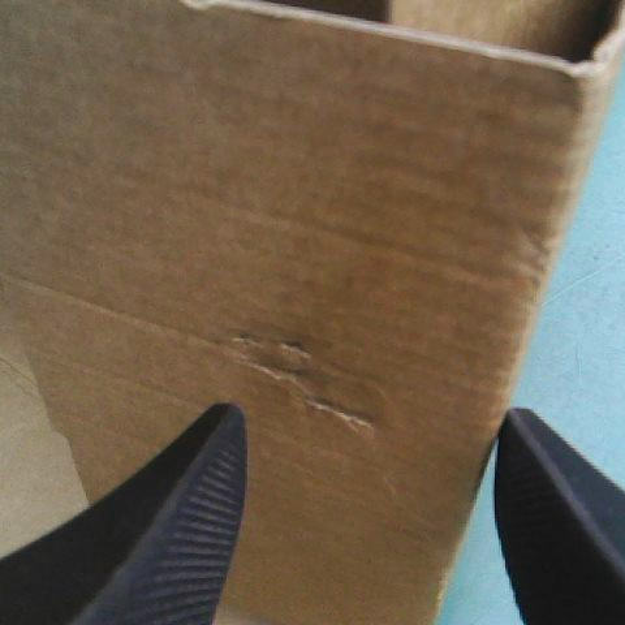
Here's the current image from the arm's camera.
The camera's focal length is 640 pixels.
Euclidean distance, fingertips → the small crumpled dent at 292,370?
Close to 21 mm.
